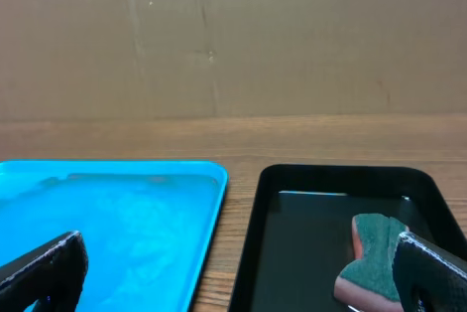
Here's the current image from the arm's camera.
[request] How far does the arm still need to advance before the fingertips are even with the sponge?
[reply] about 4.1in
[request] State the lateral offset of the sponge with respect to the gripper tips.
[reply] 3.9in right
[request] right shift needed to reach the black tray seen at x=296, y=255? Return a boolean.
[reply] true
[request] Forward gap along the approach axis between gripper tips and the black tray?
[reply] about 6.4in
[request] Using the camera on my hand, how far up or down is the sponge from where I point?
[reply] 5.6in down
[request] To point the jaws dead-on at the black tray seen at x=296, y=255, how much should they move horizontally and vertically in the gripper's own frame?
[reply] 2.2in right, 6.6in down
